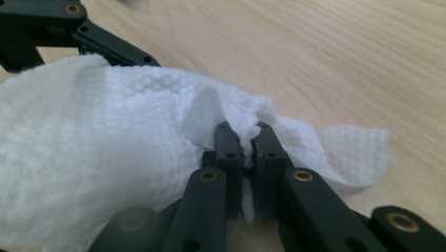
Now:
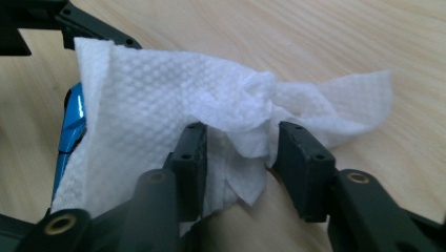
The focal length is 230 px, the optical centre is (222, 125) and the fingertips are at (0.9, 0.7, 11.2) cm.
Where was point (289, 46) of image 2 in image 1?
[317, 67]
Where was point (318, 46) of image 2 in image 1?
[349, 67]
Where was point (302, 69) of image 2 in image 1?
[332, 92]
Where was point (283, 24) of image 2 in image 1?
[309, 43]
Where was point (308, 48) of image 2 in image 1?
[338, 69]
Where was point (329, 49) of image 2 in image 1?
[362, 71]
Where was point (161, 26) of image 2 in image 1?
[179, 44]
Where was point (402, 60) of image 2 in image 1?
out of view
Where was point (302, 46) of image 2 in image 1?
[331, 67]
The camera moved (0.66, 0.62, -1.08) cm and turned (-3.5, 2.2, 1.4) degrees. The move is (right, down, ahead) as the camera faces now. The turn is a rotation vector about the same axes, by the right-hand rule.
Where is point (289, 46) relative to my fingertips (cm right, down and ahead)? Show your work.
Match in image 1: (317, 67)
Lens distortion: small
Corrected for the turn = (317, 67) rotated by (3.5, -2.2, -1.4) degrees = (307, 51)
Disparity in x = 307 − 289 = 18 px
Pixels from centre = 307 − 222 = 85 px
Depth = (focal length × move right − pixels from centre × move ahead) / disparity = (230 × 0.66 − 85 × (-1.08)) / 18 = (151.8 − (-91.8)) / 18 = 243.6 / 18 = 13.5 cm
Right of the camera = (x − centre x) × depth / focal length = (289 − 222) × 13.5 / 230 = 3.9 cm
Down from the camera = (y − centre y) × depth / focal length = (46 − 125) × 13.5 / 230 = -4.6 cm
Offset = (right, down, depth) − fingertips = (3.9, -4.6, 13.5) − (0.9, 0.7, 11.2) = (3.0, -5.3, 2.3) cm
If I closed now, would that point be between the fingertips? no
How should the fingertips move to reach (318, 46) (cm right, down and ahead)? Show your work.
Match in image 1: (349, 67)
Lens distortion: small
Corrected for the turn = (349, 67) rotated by (3.5, -2.2, -1.4) degrees = (338, 50)
Disparity in x = 338 − 318 = 20 px
Pixels from centre = 338 − 222 = 116 px
Depth = (focal length × move right − pixels from centre × move ahead) / disparity = (230 × 0.66 − 116 × (-1.08)) / 20 = (151.8 − (-125.28)) / 20 = 277.08 / 20 = 13.9 cm
Right of the camera = (x − centre x) × depth / focal length = (318 − 222) × 13.9 / 230 = 5.8 cm
Down from the camera = (y − centre y) × depth / focal length = (46 − 125) × 13.9 / 230 = -4.8 cm
Offset = (right, down, depth) − fingertips = (5.8, -4.8, 13.9) − (0.9, 0.7, 11.2) = (4.9, -5.5, 2.7) cm
If I closed now, would that point be between the fingertips? no
